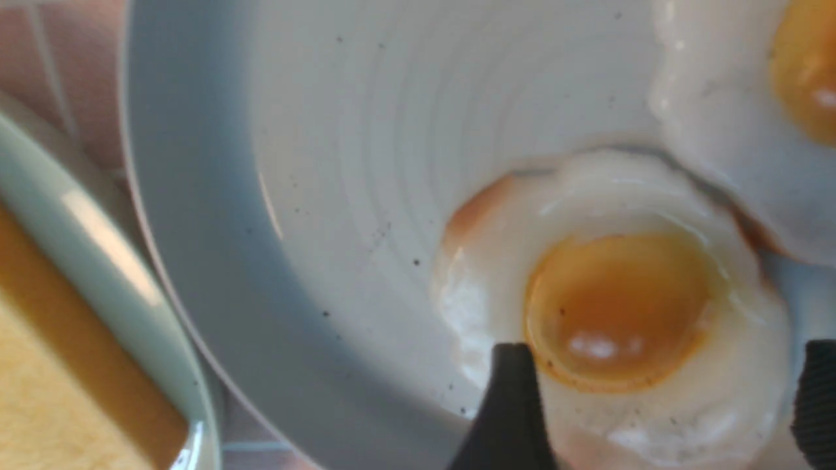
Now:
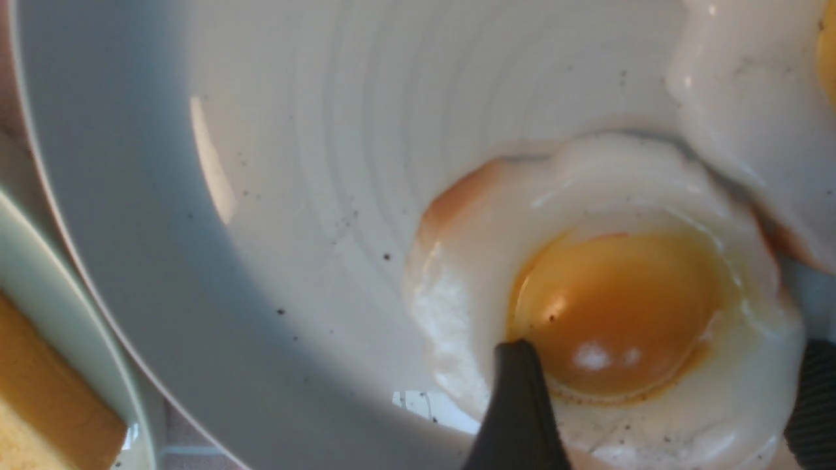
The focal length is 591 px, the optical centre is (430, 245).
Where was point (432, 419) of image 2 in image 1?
[460, 410]
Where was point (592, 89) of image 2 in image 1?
[585, 112]
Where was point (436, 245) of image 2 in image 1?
[459, 251]
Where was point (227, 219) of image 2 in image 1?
[281, 234]
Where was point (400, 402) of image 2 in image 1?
[431, 395]
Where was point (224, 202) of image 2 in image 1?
[279, 219]
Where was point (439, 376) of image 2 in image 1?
[465, 369]
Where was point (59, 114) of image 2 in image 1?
[147, 148]
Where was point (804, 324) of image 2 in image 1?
[786, 308]
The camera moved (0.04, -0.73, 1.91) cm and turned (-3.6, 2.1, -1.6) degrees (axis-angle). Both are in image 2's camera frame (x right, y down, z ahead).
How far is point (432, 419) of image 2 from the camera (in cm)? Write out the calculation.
Same point in image 1: (460, 410)
Lens distortion: small
Without the rotation = (460, 410) rotated by (3.6, -2.1, 1.6) degrees = (434, 371)
Shift in y = 371 - 419 = -48 px
Pixels from centre = 371 - 245 = 126 px
Depth = (focal length * move down - pixels from centre * move ahead) / shift = (591 * (-0.73) - 126 * 1.91) / (-48) = (-431.43 - 240.66) / (-48) = -672.09 / (-48) = 14.0 cm
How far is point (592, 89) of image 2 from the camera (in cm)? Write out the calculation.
Same point in image 1: (585, 112)
Lens distortion: small
Without the rotation = (585, 112) rotated by (3.6, -2.1, 1.6) degrees = (569, 78)
Shift in x = 569 - 592 = -23 px
Pixels from centre = 569 - 430 = 139 px
Depth = (focal length * move right - pixels from centre * move ahead) / shift = (591 * 0.04 - 139 * 1.91) / (-23) = (23.64 - 265.49) / (-23) = -241.85 / (-23) = 10.5 cm
